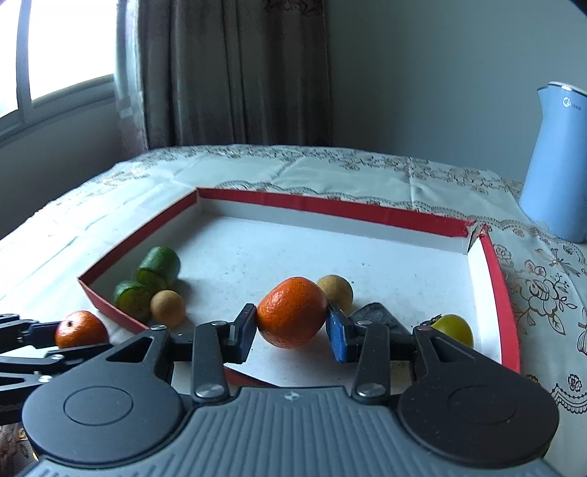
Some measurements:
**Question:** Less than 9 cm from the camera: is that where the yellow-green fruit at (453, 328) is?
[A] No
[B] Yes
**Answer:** A

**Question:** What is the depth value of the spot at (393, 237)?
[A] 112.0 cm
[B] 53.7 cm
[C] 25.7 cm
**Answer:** C

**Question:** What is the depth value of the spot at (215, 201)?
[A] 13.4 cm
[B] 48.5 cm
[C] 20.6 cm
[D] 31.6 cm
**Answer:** D

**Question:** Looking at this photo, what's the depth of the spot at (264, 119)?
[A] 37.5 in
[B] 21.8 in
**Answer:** A

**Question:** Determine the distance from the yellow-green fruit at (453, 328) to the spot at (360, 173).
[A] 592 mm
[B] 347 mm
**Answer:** B

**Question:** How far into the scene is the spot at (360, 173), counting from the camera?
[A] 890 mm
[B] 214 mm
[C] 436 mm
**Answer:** C

